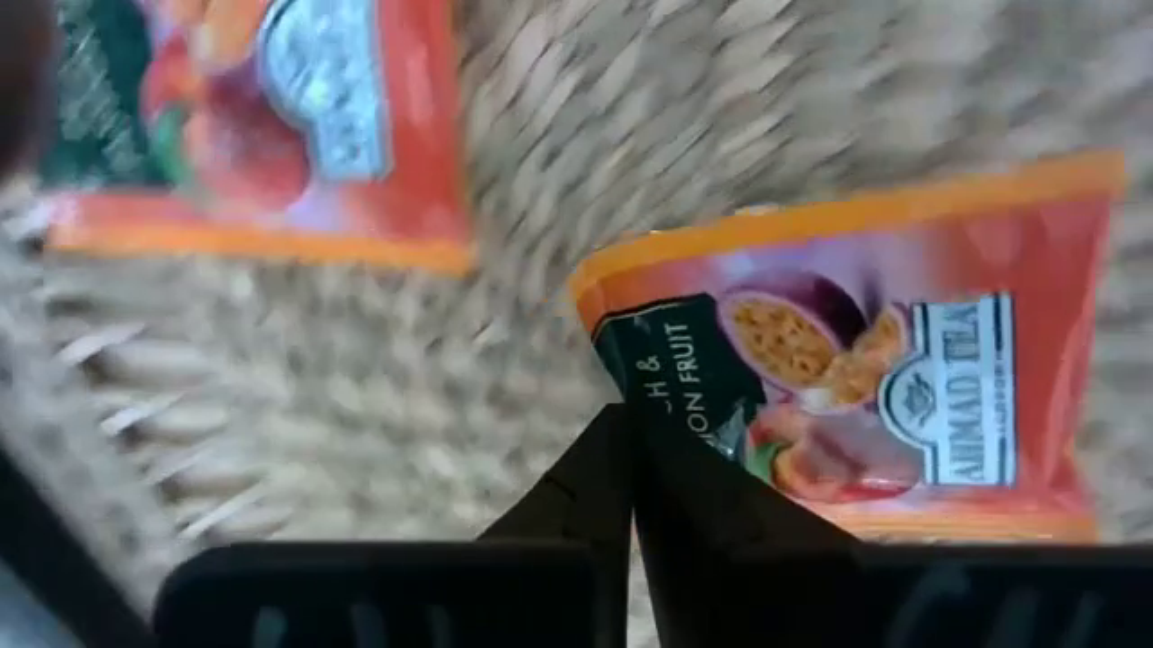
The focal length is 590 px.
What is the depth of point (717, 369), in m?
0.099
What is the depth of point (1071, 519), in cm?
10.2
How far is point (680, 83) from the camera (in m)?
0.084
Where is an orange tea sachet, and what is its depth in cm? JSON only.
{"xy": [854, 333], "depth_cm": 9.3}
